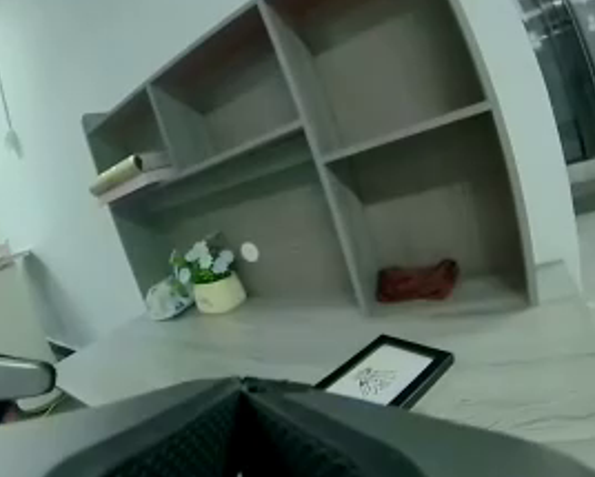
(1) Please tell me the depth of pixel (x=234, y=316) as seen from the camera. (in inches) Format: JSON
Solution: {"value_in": 29.7}
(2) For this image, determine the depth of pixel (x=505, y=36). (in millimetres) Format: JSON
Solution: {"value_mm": 442}
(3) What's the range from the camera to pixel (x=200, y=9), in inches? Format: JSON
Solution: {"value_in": 25.2}
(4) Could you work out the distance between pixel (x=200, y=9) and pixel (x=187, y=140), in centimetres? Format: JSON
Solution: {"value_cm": 31.6}
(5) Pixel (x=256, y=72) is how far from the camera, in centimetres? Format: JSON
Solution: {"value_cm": 64.0}
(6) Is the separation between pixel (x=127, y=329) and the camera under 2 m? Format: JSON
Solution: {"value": true}
